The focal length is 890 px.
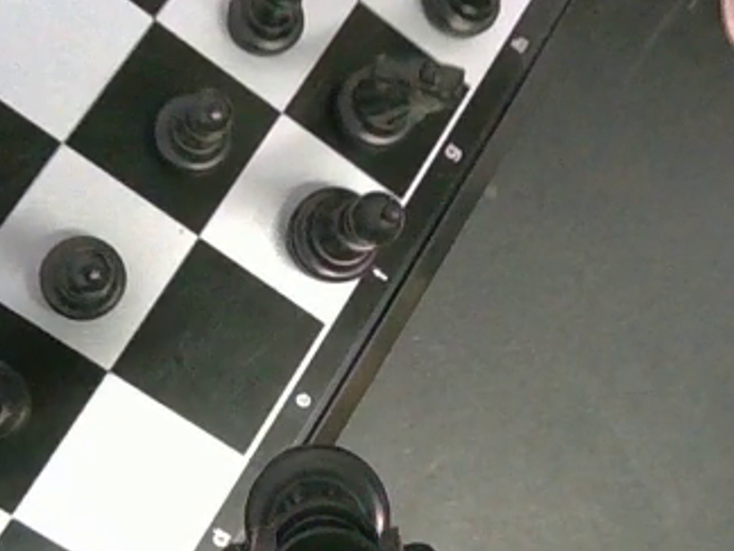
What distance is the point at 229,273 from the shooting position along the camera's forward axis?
0.579 feet

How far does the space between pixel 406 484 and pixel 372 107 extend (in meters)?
0.085

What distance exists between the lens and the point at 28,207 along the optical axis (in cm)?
16.4

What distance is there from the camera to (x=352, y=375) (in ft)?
0.604

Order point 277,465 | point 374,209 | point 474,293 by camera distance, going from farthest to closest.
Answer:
point 474,293
point 374,209
point 277,465

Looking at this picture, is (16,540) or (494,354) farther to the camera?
(494,354)

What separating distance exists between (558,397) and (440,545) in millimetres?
46

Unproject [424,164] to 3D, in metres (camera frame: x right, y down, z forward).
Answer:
(0.012, -0.024, 0.194)

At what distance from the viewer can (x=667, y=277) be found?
233 mm

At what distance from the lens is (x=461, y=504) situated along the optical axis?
8.17 inches

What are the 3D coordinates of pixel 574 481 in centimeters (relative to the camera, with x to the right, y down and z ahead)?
(5.0, 5.0, 21.9)

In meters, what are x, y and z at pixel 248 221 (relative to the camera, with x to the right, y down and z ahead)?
(-0.024, -0.011, 0.179)

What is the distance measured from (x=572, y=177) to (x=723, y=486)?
90mm

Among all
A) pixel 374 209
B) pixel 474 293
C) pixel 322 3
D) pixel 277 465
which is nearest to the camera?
pixel 277 465

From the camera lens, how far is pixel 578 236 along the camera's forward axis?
225 millimetres

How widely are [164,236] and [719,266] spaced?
149 millimetres

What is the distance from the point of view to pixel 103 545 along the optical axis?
164mm

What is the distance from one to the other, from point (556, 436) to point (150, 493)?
101 millimetres

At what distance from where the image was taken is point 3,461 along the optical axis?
159 millimetres

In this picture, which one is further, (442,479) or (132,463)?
(442,479)

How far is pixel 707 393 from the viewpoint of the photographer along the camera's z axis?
235 mm

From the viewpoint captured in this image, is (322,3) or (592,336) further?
(592,336)

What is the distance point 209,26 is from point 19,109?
0.136ft
